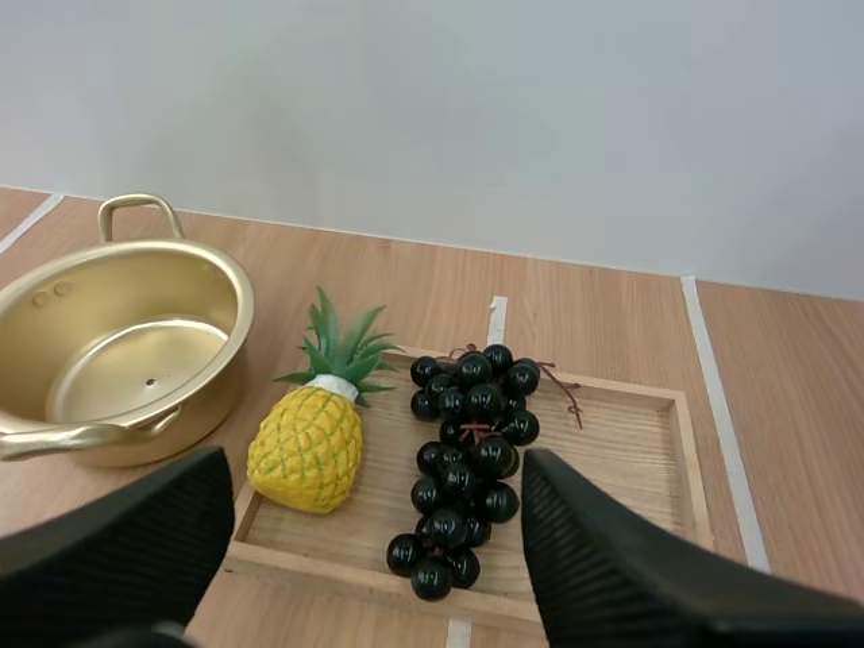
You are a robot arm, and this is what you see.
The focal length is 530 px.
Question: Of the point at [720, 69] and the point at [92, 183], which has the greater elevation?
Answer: point at [720, 69]

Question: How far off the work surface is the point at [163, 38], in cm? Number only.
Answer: 16.2

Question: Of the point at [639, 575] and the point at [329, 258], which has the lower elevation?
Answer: point at [329, 258]

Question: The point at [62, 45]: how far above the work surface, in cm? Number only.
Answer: 14.9

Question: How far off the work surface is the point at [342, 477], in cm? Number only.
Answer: 4.6

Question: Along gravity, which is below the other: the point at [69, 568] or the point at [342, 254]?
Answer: point at [342, 254]

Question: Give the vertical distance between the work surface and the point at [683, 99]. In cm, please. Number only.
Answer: 15.5

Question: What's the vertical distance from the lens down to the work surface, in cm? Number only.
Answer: 30.6

